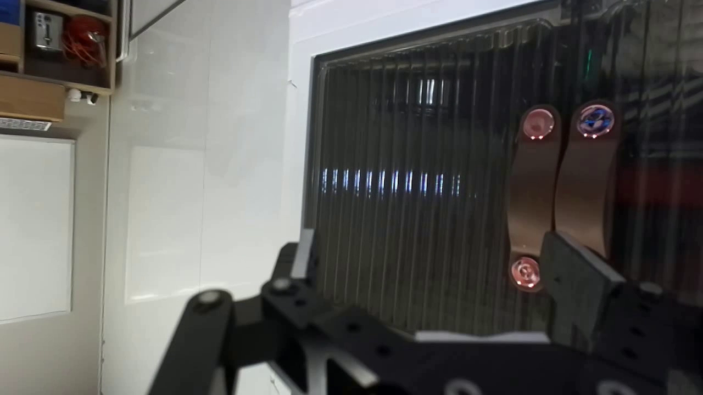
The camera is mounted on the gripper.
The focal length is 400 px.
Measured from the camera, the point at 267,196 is 3.4 feet away.
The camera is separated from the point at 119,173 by 6.9 feet.
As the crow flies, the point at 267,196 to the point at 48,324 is 6.3 feet.
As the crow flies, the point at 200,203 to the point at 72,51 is 3.6 feet.
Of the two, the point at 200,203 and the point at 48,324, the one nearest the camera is the point at 200,203.
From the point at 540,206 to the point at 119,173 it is 7.6 feet.
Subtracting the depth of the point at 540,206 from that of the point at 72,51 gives 5.2 feet.
